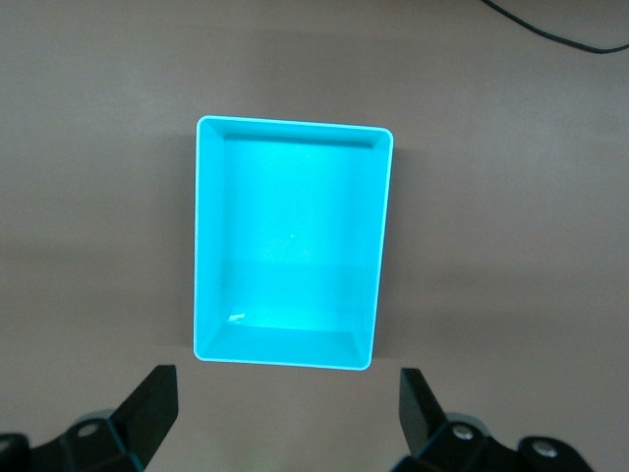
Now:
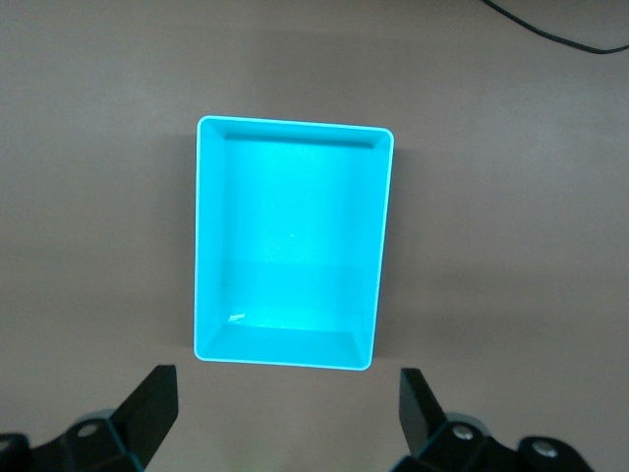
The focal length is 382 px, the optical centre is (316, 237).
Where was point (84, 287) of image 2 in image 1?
[83, 287]
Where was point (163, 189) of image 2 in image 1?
[163, 189]
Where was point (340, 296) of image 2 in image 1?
[340, 296]
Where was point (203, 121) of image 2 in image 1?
[203, 121]
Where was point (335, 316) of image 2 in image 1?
[335, 316]
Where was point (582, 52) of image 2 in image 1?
[581, 52]
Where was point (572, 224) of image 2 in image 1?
[572, 224]
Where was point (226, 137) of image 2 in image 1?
[225, 137]
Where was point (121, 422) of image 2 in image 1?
on the gripper
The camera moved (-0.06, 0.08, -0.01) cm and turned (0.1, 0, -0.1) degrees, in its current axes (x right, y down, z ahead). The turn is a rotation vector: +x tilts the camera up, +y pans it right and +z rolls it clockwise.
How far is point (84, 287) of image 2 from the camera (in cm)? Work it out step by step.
Same point in image 1: (83, 287)
Lens distortion: small
Without the rotation = (83, 287) rotated by (-0.1, 0, 0.1) degrees = (83, 287)
Parallax in x = 83 - 84 = -1 px, too small to triangulate
Depth by eye ≈ 59.7 cm
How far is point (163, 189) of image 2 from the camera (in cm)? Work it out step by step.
Same point in image 1: (163, 189)
Lens distortion: small
Without the rotation = (163, 189) rotated by (-0.1, 0, 0.1) degrees = (163, 189)
Parallax in x = 163 - 163 = 0 px, too small to triangulate
Depth by eye ≈ 57.2 cm
